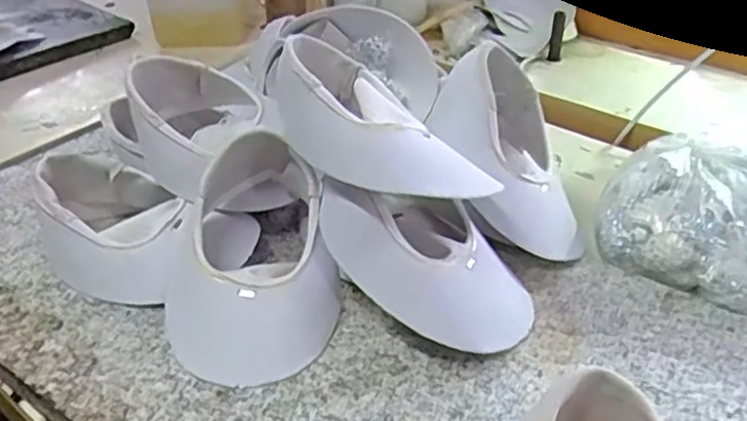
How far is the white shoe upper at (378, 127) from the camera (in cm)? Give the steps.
Endpoints: (291, 36), (480, 197)
Real size ≈ 14.8 cm
Size in the image = sqrt((480 - 291)^2 + (197 - 36)^2) = 248 px
Focal length ≈ 680 px
Depth = focal length * real size / size in the image = 680 * 14.8 / 248 = 40.6 cm
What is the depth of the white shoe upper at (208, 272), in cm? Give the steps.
Endpoints: (257, 128), (255, 385)
Real size ≈ 15.9 cm
Size in the image = sqrt((257 - 255)^2 + (385 - 128)^2) = 257 px
Depth = focal length * real size / size in the image = 680 * 15.9 / 257 = 42.1 cm
